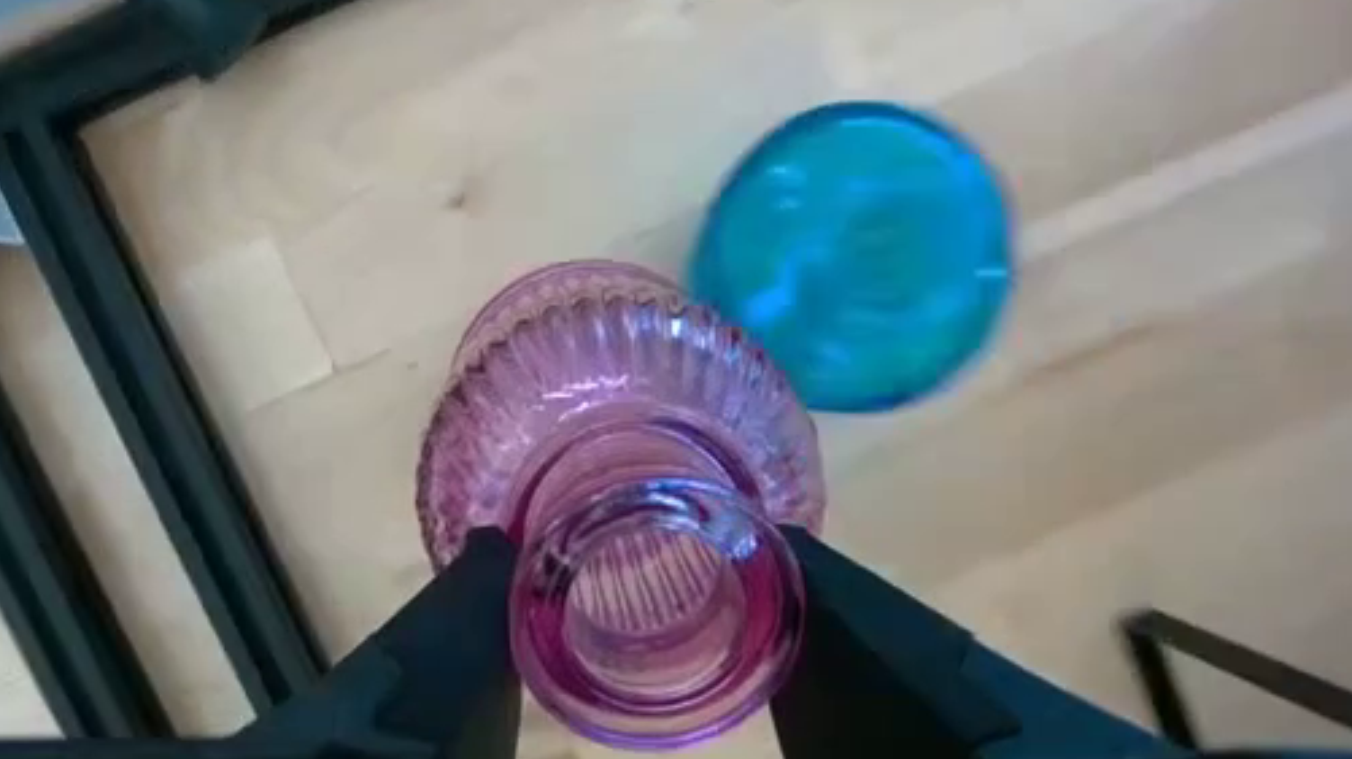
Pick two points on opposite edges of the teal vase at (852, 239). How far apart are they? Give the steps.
Physical size: about 6.8 cm
Edge pixels: (755, 145), (974, 358)
Apparent size = sqrt((974 - 755)^2 + (358 - 145)^2) = 305 px
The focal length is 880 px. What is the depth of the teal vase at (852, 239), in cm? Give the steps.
Distance = focal length * physical size / apparent size = 880 * 6.8 / 305 = 19.6 cm
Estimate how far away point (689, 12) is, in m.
0.27
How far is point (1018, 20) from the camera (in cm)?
26.8
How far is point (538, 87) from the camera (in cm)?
26.5
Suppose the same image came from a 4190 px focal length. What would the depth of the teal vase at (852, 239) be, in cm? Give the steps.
Distance = focal length * physical size / apparent size = 4190 * 6.8 / 305 = 93.4 cm
